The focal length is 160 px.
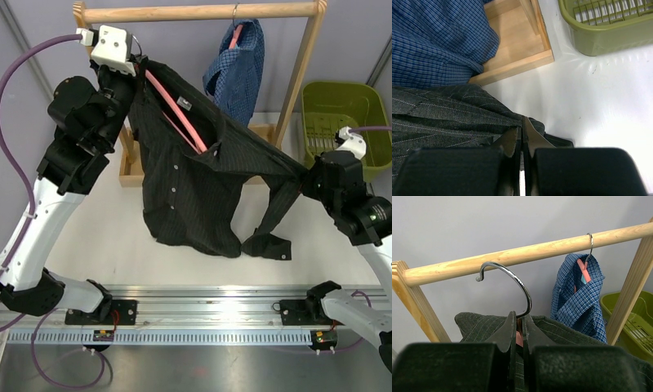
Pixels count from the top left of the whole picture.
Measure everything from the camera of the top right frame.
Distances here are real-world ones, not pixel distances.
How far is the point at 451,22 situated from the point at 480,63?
0.152 m

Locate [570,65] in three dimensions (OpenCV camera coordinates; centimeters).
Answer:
(12.4, -9.3, 43.3)

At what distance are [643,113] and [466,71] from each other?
44.0cm

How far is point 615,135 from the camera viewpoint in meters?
0.374

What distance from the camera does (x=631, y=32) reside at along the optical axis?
0.917ft

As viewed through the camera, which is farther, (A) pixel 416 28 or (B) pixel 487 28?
(B) pixel 487 28

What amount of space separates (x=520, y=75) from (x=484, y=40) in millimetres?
138

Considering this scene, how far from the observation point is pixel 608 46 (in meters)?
0.342

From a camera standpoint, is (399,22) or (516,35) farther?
(516,35)

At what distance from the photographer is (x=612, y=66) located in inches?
15.76

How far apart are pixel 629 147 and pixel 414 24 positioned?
0.513 m

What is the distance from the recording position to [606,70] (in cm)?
40.2

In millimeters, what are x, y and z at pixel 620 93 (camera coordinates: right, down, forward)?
(233, -16, 385)

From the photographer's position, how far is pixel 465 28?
0.386m

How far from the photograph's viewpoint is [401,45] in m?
0.247

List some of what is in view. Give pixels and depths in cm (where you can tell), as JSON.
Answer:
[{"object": "black shirt", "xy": [453, 118]}, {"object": "container", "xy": [604, 41], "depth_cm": 31.2}]

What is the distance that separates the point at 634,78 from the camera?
381 mm

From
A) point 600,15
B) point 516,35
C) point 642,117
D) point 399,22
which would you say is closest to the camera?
point 399,22
